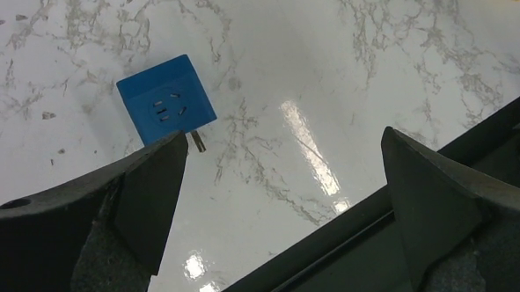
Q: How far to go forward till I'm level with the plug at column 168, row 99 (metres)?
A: 0.088 m
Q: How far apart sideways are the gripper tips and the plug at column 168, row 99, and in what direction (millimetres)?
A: left by 90 mm
